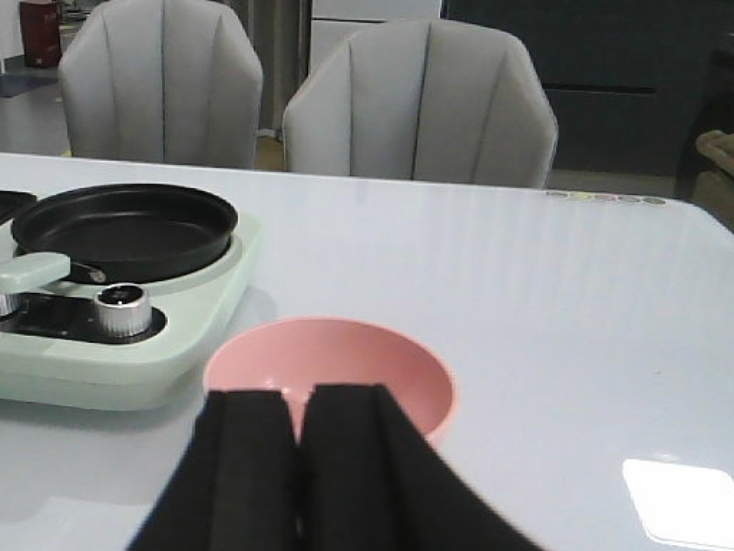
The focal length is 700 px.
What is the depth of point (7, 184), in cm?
85.5
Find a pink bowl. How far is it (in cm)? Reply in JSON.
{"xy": [287, 356], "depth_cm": 42.3}
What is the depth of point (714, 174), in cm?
148.7
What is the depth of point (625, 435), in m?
0.428
